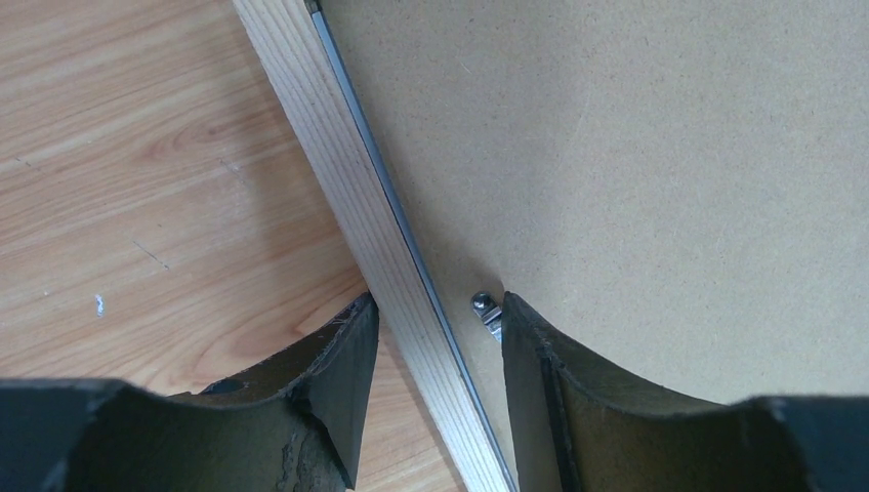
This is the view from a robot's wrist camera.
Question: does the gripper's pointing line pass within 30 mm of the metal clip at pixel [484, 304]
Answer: yes

